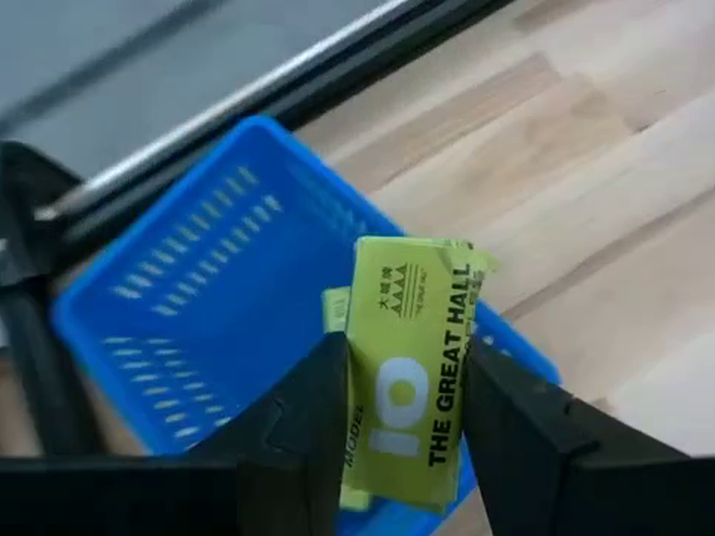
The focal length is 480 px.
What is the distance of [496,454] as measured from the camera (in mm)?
80

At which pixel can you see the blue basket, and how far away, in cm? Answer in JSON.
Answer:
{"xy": [185, 304], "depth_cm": 24.4}

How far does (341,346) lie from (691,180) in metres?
0.235

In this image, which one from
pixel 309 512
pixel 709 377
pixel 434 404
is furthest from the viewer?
pixel 709 377

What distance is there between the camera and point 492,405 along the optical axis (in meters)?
0.082

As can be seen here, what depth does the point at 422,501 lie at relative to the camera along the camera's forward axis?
9.5cm

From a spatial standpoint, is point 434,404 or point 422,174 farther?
point 422,174

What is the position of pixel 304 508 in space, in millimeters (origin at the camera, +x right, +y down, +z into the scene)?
(-7, 31, 61)

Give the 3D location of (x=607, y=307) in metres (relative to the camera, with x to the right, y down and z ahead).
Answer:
(0.123, 0.019, 0.235)

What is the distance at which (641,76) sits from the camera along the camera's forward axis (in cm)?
26.5

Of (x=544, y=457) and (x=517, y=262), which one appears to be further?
(x=517, y=262)

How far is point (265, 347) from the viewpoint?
0.773 feet

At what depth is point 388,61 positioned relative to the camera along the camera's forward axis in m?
0.303

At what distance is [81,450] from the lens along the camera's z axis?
23.9 centimetres

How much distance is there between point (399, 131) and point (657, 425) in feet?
0.657

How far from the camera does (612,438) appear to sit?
6.2 cm

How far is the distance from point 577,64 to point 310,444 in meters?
0.286

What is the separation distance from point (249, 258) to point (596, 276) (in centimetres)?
17.4
